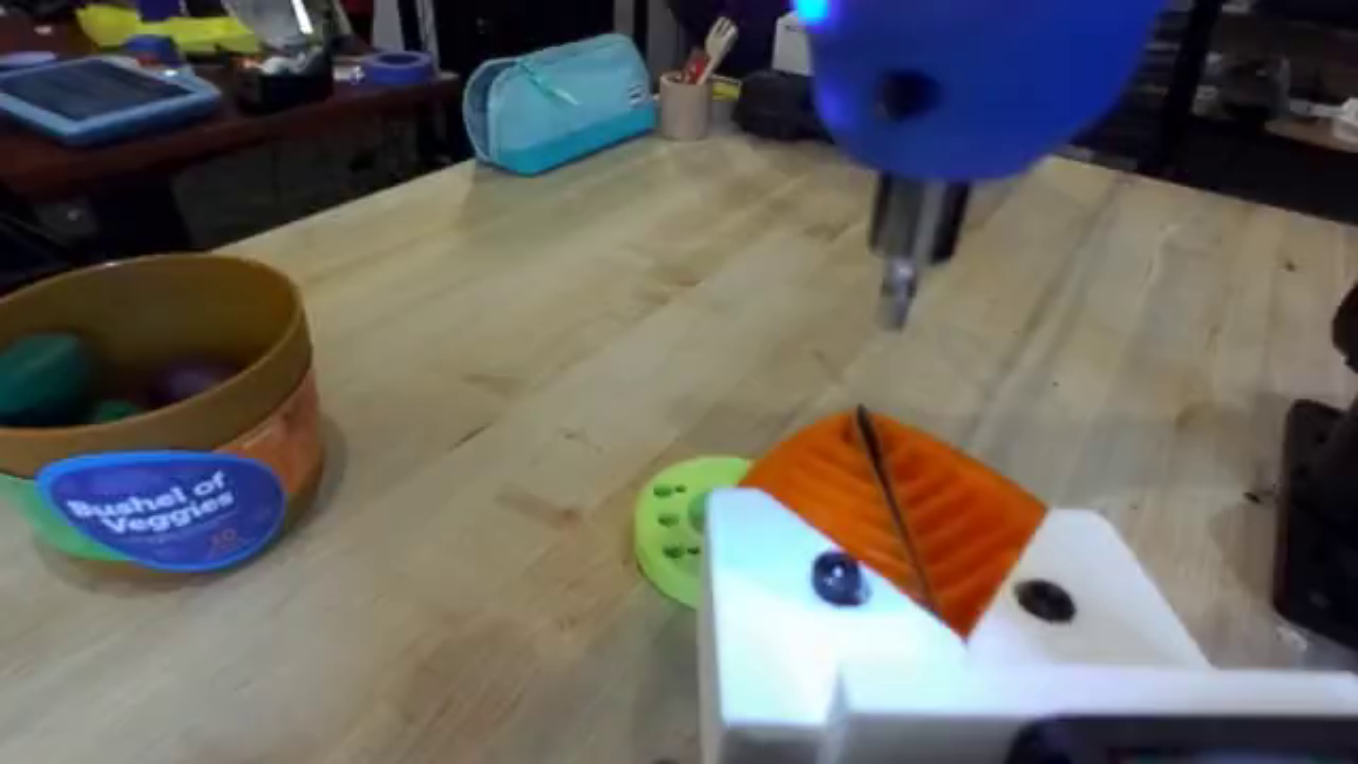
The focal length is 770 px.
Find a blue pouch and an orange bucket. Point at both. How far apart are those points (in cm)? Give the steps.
Blue pouch: at (565, 96), depth ~ 77.0 cm
Orange bucket: at (158, 414), depth ~ 29.3 cm
Offset across the image ~ 31.4 cm
Depth offset = 77.0 - 29.3 = 47.7 cm
Straight-line distance = sqrt(offset across the image**2 + depth offset**2) = sqrt(31.4**2 + 47.7**2) = 57.1 cm
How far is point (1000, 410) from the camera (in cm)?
48.7
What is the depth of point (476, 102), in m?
0.733
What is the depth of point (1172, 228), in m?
0.730
